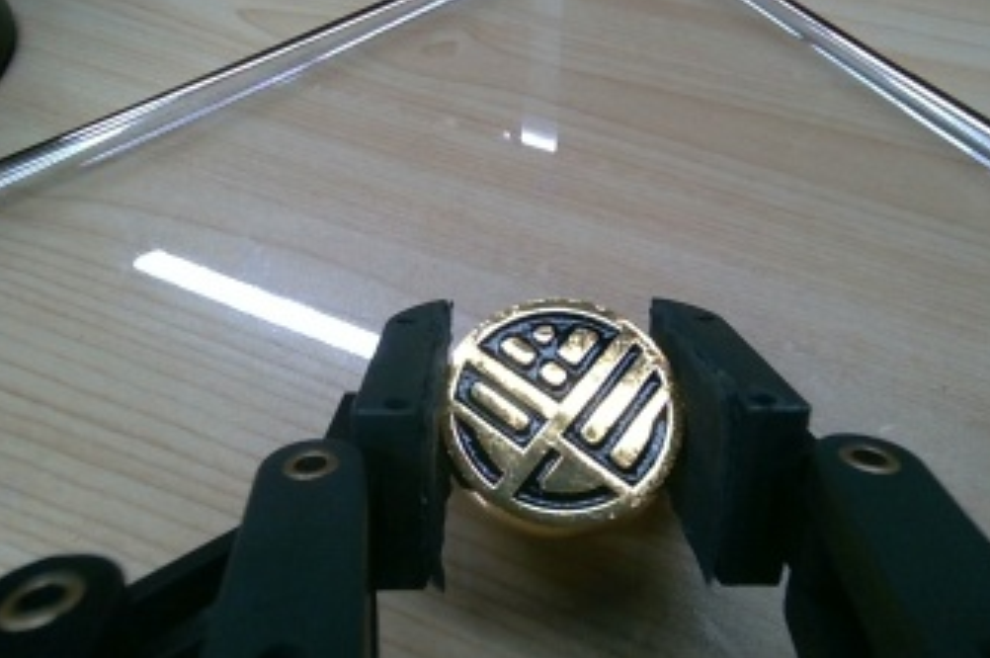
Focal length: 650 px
A gripper closing on the gold knob needs an opening of about 29 mm.
